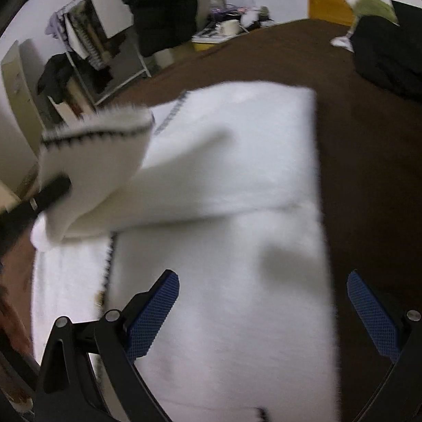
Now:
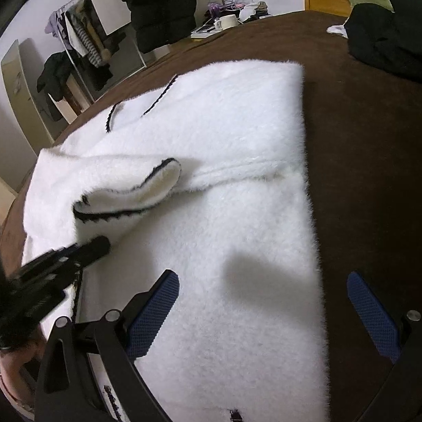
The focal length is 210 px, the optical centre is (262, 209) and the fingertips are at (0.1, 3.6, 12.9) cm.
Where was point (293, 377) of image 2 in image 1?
[310, 377]
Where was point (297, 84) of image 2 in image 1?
[311, 113]
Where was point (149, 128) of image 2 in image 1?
[165, 148]
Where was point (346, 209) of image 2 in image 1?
[355, 234]
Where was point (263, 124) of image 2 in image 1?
[279, 155]
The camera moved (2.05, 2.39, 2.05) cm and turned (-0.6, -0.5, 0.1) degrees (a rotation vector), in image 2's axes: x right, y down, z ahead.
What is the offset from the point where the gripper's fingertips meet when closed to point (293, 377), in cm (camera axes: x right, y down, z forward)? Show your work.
Match in image 1: (310, 377)
Lens distortion: too large to triangulate
Depth ≈ 11.3 cm
Right of the camera ≈ 2.3 cm
Down from the camera ≈ 11.9 cm
Offset = (right, down, depth) − fingertips = (2.3, 11.9, 11.3) − (0.1, 3.6, 12.9) = (2.2, 8.3, -1.6) cm
Is that point where the fingertips would close? no
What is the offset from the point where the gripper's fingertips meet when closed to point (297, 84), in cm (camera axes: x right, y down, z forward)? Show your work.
Match in image 1: (311, 113)
Lens distortion: too large to triangulate
Depth ≈ 21.6 cm
Right of the camera ≈ 4.2 cm
Down from the camera ≈ -14.9 cm
Offset = (right, down, depth) − fingertips = (4.2, -14.9, 21.6) − (0.1, 3.6, 12.9) = (4.1, -18.5, 8.7) cm
Is that point where the fingertips would close? no
